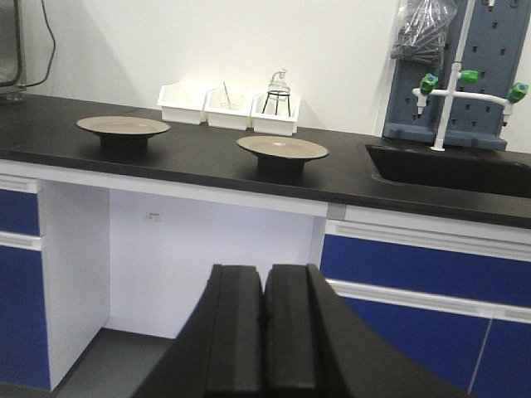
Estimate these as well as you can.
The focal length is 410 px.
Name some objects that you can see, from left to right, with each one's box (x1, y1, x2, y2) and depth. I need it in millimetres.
- blue cabinet: [0, 246, 50, 390]; 1100 mm
- blue cabinet: [0, 189, 40, 235]; 986 mm
- white plastic bin: [158, 83, 215, 124]; 1539 mm
- white plastic bin: [205, 87, 256, 130]; 1369 mm
- white plastic bin: [251, 94, 301, 136]; 1366 mm
- blue cabinet: [320, 235, 531, 307]; 901 mm
- blue cabinet: [345, 298, 490, 391]; 955 mm
- black sink: [366, 145, 531, 198]; 1334 mm
- blue pegboard drying rack: [382, 0, 531, 150]; 1397 mm
- clear plastic bag: [391, 0, 457, 67]; 1370 mm
- white lab faucet: [412, 0, 529, 151]; 1169 mm
- blue cabinet: [472, 320, 531, 398]; 955 mm

